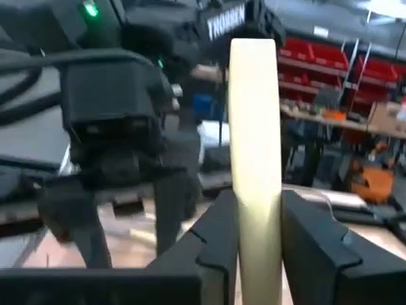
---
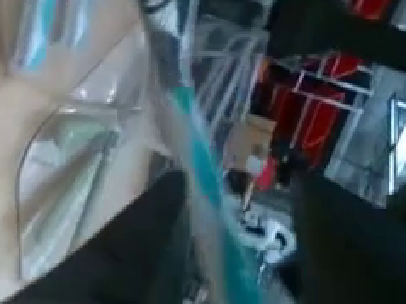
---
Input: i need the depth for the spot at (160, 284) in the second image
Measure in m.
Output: 0.07
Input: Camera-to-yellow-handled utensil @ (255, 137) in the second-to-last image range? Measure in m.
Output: 0.10
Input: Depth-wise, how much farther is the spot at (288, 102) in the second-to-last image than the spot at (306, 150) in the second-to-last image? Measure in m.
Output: 0.67
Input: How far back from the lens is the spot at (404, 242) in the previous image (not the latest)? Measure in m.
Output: 0.67
